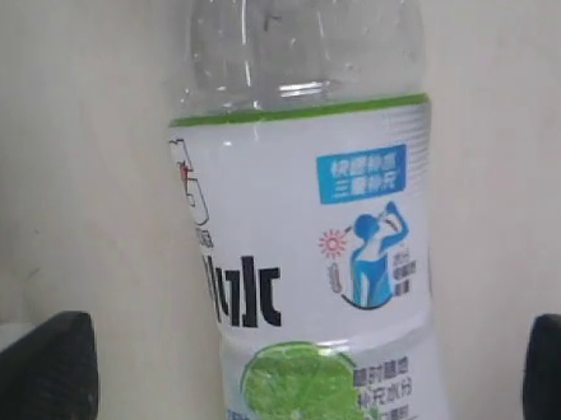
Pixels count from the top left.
Query: How far apart sideways are the gripper tips and the lime bottle at <307, 261>, and in what direction?
Result: Around 0.2 cm left.
Query: What forward distance along the gripper's axis separates the fingertips from the lime bottle at <307, 261>?
Result: 2.2 cm.
Query: Using the camera on my hand, how far up or down is the lime bottle at <307, 261> from where I point?
Result: Approximately 1.0 cm up.
